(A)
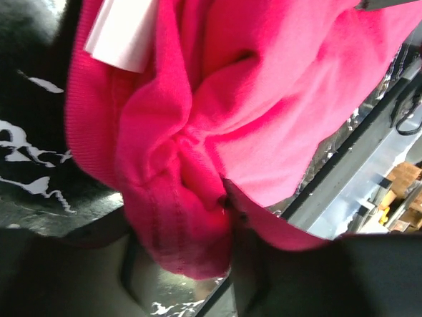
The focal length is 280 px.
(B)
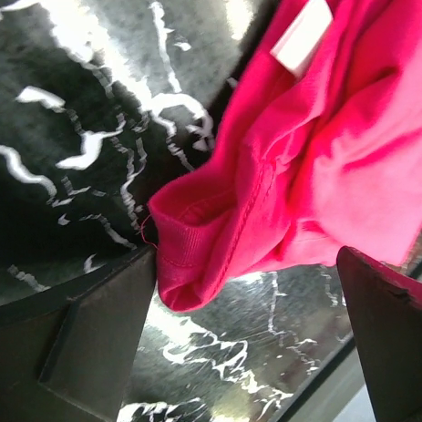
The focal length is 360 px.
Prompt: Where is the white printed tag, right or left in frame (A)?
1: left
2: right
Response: 1

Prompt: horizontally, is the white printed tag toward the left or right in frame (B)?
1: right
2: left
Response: 1

